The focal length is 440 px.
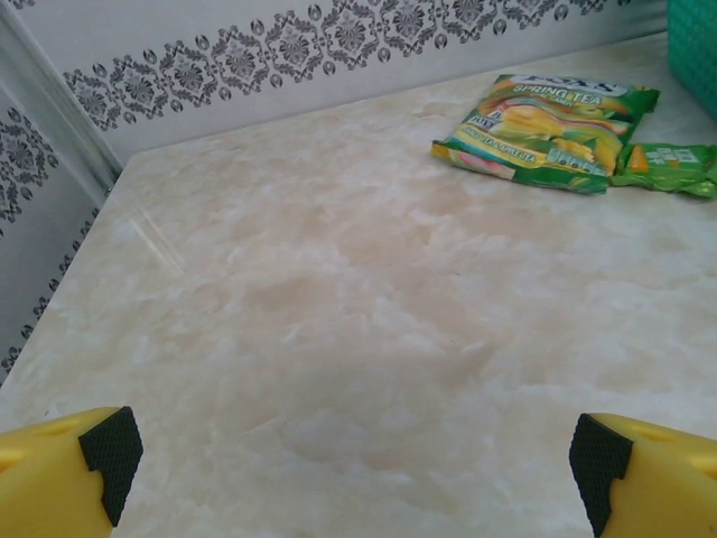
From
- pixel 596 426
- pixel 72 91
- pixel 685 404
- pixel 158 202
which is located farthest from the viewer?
pixel 72 91

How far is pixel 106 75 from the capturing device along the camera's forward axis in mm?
474

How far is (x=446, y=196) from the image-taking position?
35.4 cm

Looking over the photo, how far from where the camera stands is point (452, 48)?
0.461m

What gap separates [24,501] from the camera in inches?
2.57

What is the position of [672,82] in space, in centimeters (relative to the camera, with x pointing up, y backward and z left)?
(16.8, -38.6, -28.5)

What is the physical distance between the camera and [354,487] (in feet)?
0.731

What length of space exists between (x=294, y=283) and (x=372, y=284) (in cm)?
6.0

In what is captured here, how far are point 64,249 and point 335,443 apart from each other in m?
0.404

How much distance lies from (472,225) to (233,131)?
1.071 ft

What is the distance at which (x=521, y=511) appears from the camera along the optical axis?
0.199 m

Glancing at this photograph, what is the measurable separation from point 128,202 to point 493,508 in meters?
0.441

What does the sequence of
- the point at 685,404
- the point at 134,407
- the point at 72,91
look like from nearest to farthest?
the point at 685,404
the point at 134,407
the point at 72,91

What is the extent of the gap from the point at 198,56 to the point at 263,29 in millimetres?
77

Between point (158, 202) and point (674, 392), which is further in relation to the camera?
point (158, 202)

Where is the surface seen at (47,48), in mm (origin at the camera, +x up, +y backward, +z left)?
(233, -453, 316)

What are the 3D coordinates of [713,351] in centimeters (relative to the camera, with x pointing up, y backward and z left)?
(-4.1, -22.6, -18.8)

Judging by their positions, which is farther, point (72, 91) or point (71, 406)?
point (72, 91)

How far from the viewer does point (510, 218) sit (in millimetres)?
323

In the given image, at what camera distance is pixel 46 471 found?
7.0 cm

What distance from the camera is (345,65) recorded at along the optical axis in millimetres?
471

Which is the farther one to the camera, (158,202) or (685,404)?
(158,202)

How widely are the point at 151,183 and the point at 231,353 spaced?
0.276m
